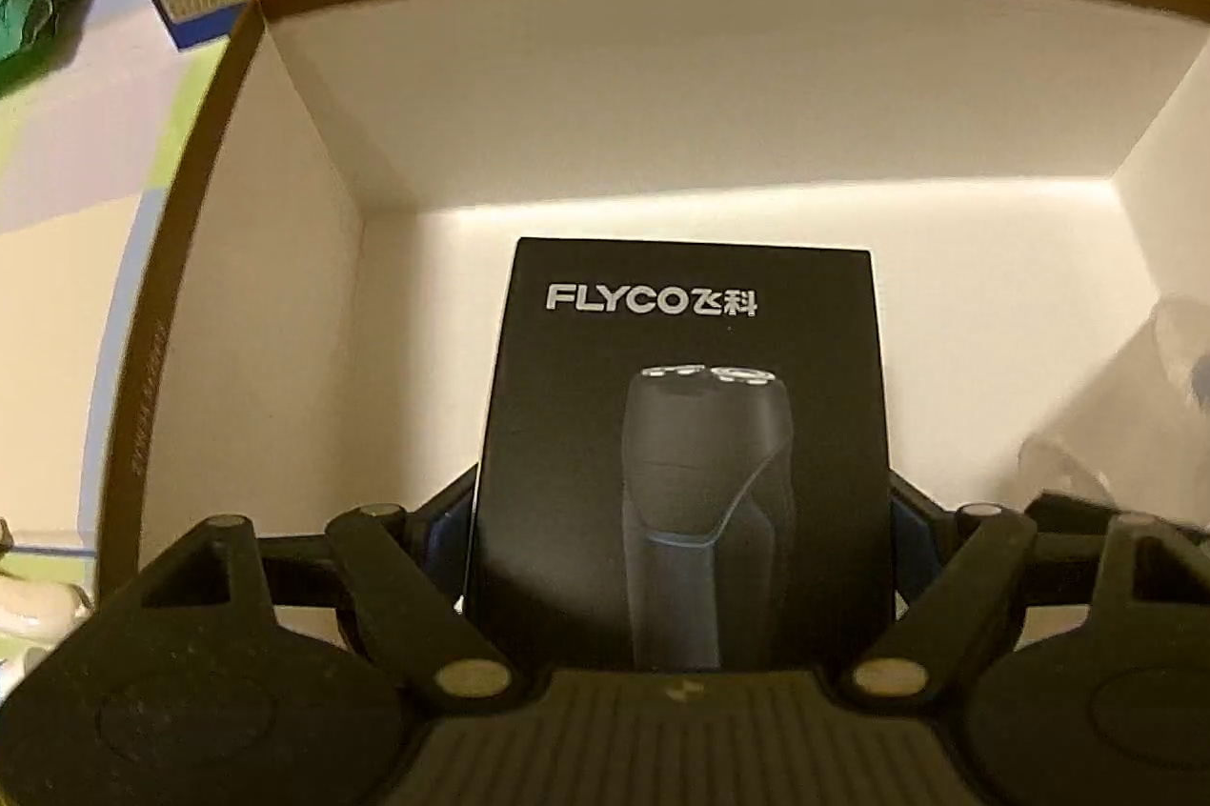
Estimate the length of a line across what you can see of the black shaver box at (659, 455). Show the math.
Physical span ≈ 7.6 cm
Endpoints: (483, 451), (887, 461)
Apparent span = √((887 - 483)² + (461 - 451)²) = 404 px
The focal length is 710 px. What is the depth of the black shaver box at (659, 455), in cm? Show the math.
Depth = focal length × physical span / apparent span = 710 × 7.6 / 404 = 13.4 cm
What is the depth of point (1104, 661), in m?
0.055
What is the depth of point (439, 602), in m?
0.073
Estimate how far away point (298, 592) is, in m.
0.084
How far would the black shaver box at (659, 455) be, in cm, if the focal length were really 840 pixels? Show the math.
Depth = focal length × physical span / apparent span = 840 × 7.6 / 404 = 15.8 cm
